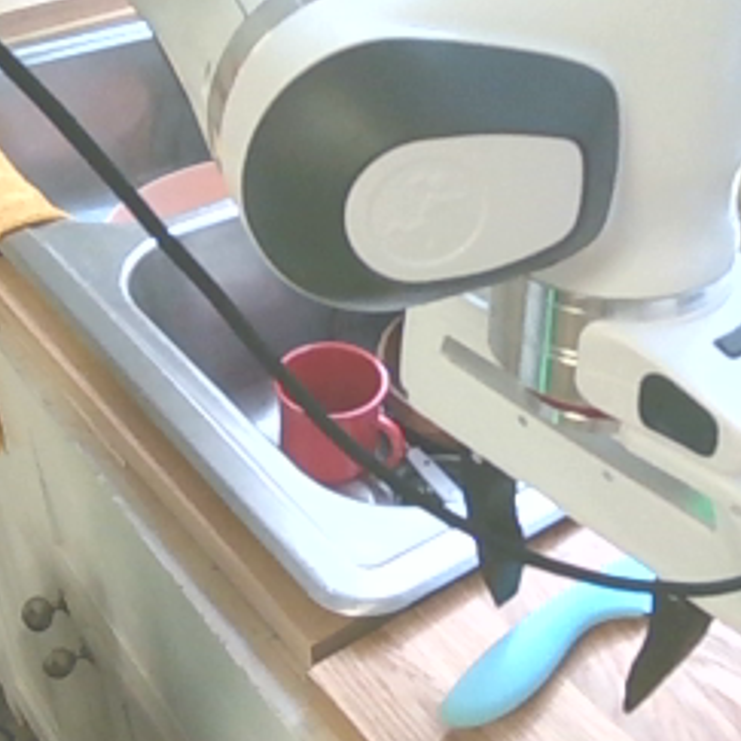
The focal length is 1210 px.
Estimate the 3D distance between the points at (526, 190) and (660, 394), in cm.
9.7
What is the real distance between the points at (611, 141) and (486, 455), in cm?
21.4
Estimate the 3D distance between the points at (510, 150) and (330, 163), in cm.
4.9
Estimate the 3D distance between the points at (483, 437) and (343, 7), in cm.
22.6
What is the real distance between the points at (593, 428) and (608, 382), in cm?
5.4
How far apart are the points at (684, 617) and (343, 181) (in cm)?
24.7
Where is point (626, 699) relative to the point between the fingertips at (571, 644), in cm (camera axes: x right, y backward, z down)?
1.9, 3.6, 1.5
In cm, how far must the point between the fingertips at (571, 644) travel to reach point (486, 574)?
5.1
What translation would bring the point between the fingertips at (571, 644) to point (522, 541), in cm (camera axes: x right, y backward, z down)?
-2.2, -0.9, -4.7
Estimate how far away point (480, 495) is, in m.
0.55
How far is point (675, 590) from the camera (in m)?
0.47
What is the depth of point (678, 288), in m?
0.40
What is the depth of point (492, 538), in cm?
55.3
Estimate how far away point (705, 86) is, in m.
0.36
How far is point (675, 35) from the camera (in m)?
0.34
